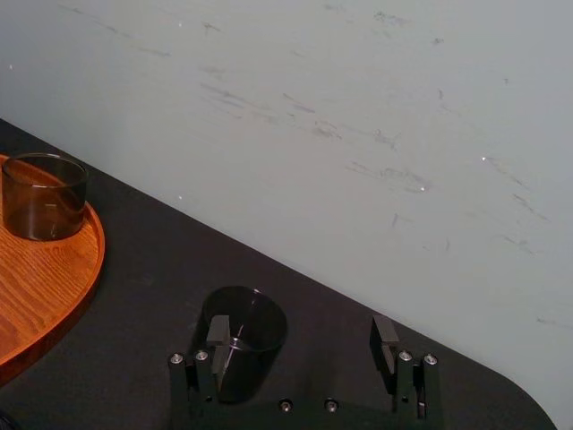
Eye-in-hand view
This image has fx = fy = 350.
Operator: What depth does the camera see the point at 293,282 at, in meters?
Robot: Looks like 0.420 m.
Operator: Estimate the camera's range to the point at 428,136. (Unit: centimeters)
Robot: 35.7 cm, roughly.
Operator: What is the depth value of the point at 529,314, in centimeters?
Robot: Maybe 38.5 cm.
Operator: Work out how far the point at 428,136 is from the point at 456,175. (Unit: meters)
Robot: Looks like 0.049 m.
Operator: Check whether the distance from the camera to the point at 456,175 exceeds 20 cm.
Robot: Yes.
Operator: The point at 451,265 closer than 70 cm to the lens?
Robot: Yes.
